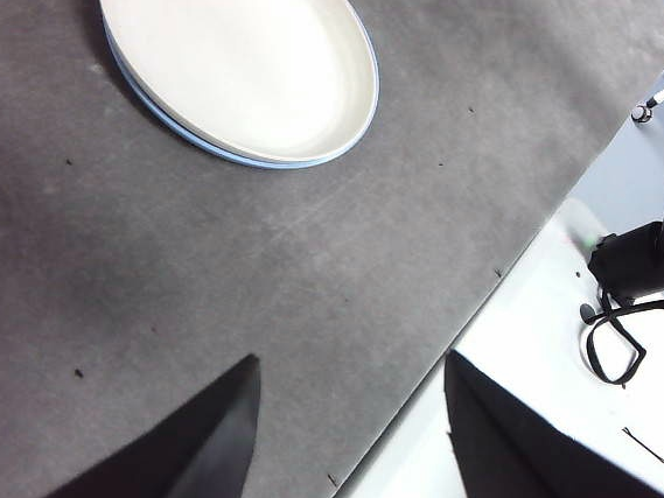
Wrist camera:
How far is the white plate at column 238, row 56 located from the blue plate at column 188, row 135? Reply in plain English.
The distance of the white plate at column 238, row 56 from the blue plate at column 188, row 135 is about 88 mm.
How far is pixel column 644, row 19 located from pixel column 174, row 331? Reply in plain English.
The distance of pixel column 644, row 19 from pixel column 174, row 331 is about 773 mm.
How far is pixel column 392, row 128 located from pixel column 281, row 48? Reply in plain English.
The distance of pixel column 392, row 128 from pixel column 281, row 48 is about 110 mm.
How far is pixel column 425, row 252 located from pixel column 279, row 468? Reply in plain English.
The distance of pixel column 425, row 252 from pixel column 279, row 468 is about 193 mm.
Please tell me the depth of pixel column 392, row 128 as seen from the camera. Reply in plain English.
Relative to the camera, pixel column 392, row 128 sits at a depth of 446 mm.
